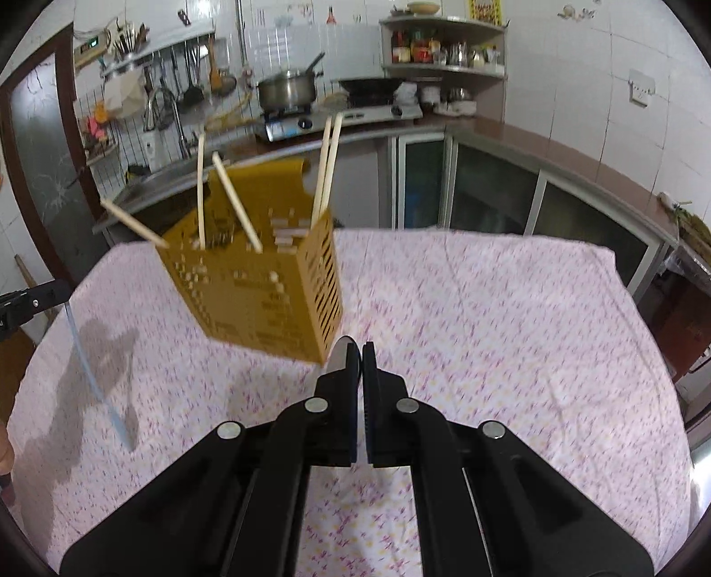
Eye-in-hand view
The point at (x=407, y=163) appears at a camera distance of 45.2 in.
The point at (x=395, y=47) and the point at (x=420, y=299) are 67.0 in apart.
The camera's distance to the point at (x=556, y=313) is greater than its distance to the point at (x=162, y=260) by 2.2 in.
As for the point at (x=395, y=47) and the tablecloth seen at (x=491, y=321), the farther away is the point at (x=395, y=47).
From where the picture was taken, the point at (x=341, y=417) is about 3.1 in away.
